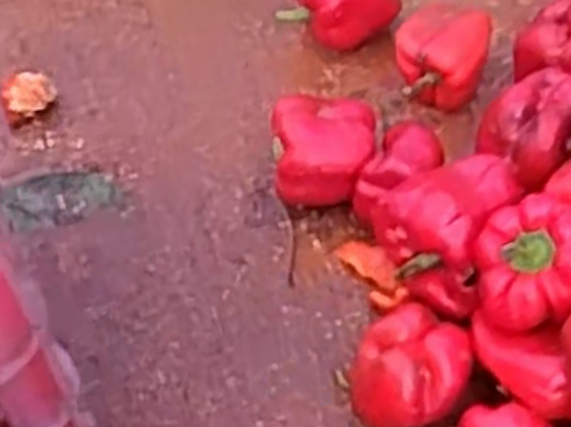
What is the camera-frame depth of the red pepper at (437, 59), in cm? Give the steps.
Edge pixels: (444, 6), (444, 113)
True size across the line of sight ≈ 8.8 cm
Size in the image = 113 − 6 = 107 px
Focal length ≈ 1080 px
Distance from the camera = focal length × true size / size in the image = 1080 × 8.8 / 107 = 88.8 cm
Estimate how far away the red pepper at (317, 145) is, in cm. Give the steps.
Edge pixels: (305, 93), (306, 210)
True size across the line of sight ≈ 9.0 cm
Size in the image = √((306 − 305)² + (210 − 93)²) = 117 px
Distance from the camera = focal length × true size / size in the image = 1080 × 9.0 / 117 = 83.1 cm
